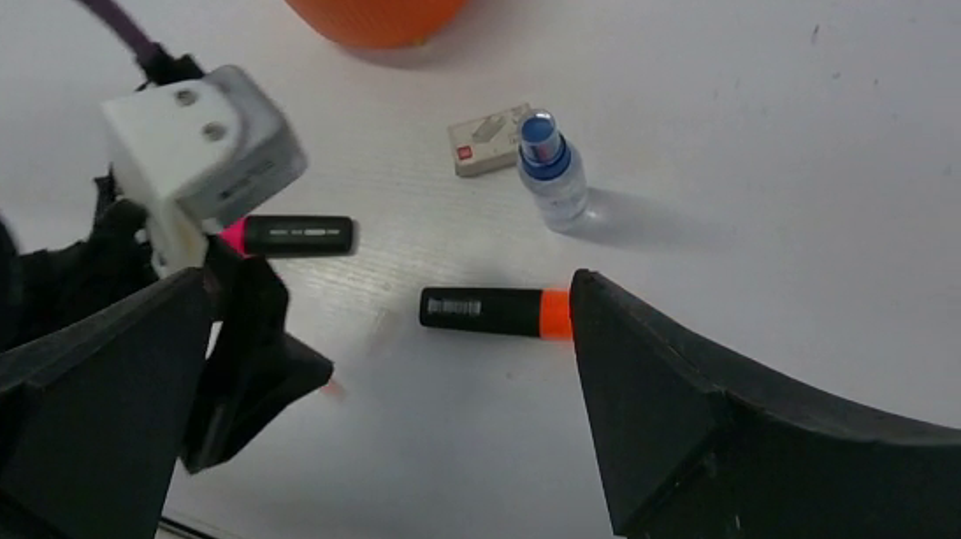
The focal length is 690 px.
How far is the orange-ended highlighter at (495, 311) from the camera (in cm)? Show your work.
Actual span ≈ 2.5 cm
Edges: (495, 332), (497, 288)
Span in pixels = √((497 − 495)² + (332 − 288)²) = 44 px
Distance from the camera = focal length × actual span ÷ span in pixels = 690 × 2.5 ÷ 44 = 39.2 cm
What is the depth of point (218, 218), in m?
0.213
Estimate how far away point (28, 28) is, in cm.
59.9
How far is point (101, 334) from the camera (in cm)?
10.3
